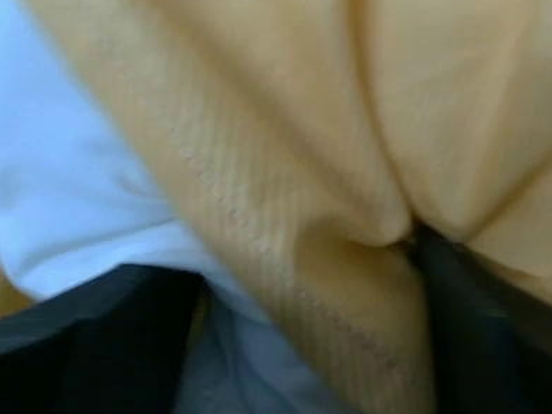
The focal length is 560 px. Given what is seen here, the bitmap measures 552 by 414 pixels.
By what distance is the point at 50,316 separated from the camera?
3.53 inches

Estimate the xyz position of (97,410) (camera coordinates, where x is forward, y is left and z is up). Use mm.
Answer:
(91, 27, -31)

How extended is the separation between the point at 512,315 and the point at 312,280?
0.036 metres

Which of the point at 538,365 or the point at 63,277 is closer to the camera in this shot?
the point at 538,365

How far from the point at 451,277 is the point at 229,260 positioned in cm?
4.2

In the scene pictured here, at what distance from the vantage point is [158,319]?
11.7 cm

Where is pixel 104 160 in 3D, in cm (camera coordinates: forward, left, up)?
(12.0, 3.6, 1.0)

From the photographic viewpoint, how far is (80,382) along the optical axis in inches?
3.30

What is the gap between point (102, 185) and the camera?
121 millimetres

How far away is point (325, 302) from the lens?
0.103 m

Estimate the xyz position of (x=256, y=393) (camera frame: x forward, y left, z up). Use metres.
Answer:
(0.115, 0.004, -0.037)

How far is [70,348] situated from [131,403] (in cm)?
2.8

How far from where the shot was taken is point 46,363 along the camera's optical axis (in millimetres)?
74

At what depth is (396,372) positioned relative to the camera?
10.5 centimetres

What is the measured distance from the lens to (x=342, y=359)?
10.4cm

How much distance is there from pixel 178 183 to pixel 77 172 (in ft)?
0.086

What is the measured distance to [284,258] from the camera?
105mm

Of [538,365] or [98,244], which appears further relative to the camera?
[98,244]
